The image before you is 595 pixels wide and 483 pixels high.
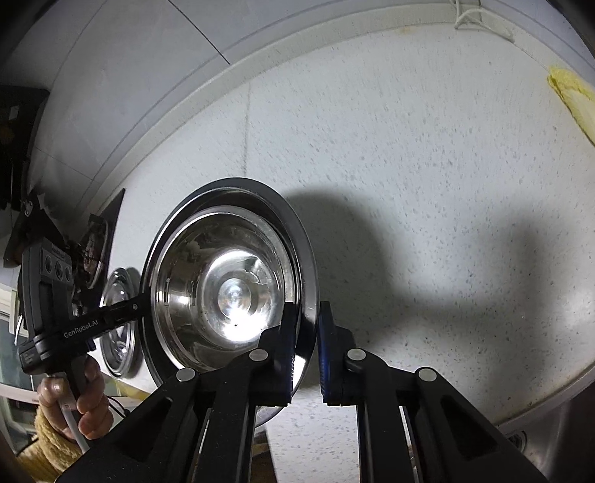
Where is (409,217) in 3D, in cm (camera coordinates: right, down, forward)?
(8.9, -1.9, 16.9)

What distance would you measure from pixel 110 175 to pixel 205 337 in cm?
68.7

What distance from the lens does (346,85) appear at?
0.810ft

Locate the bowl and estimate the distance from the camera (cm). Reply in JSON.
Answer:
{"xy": [227, 286], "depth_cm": 16.3}

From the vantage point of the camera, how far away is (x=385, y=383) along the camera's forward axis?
0.06 metres

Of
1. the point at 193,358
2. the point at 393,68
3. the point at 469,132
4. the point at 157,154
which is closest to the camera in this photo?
the point at 193,358

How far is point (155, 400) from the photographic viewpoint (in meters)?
0.05

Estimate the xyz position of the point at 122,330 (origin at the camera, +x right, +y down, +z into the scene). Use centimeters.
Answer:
(-28.2, 14.0, 27.7)

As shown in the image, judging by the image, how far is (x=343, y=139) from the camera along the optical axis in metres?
0.22

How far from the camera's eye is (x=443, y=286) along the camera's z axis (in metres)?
0.14

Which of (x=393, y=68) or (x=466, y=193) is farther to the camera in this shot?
(x=393, y=68)

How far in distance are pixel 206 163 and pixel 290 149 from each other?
0.486ft

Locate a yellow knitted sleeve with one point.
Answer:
(47, 446)

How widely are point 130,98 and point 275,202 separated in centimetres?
50.6

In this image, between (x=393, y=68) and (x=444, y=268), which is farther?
(x=393, y=68)

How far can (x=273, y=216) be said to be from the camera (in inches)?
5.42

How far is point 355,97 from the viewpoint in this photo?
23.4 centimetres

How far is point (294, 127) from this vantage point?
26.0 centimetres

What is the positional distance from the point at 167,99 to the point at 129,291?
400mm
